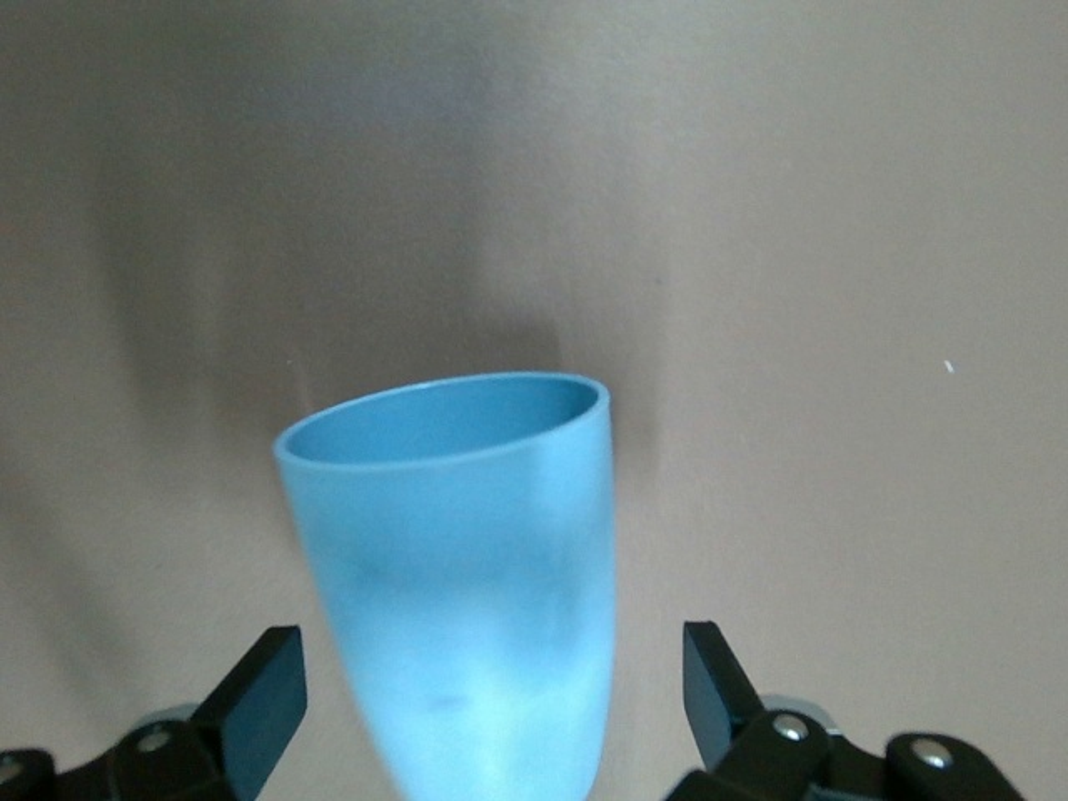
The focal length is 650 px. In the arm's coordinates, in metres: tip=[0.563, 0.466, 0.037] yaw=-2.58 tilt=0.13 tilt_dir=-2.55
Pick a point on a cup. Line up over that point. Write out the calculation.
Cup: at (451, 501)
Going straight down, the gripper lands at: (495, 638)
Offset right in the picture ≈ -0.011 m
Offset up in the picture ≈ 0.043 m
Picture right, in the arm's axes = (cos(yaw), sin(yaw)) = (cos(-2.58), sin(-2.58)) = (-0.846, -0.533)
Picture up, in the arm's axes = (-sin(yaw), cos(yaw)) = (0.533, -0.846)
Move = offset right × picture right + offset up × picture up = -0.011 × (-0.846, -0.533) + 0.043 × (0.533, -0.846) = (0.032, -0.031) m
Goal = tip + move = (0.563, 0.466) + (0.032, -0.031) = (0.595, 0.435) m
Length of the move = √(0.032² + (-0.031)²) = 0.045 m
Lined up to begin with (within 0.02 m)? 0.045 ≥ 0.02, so no
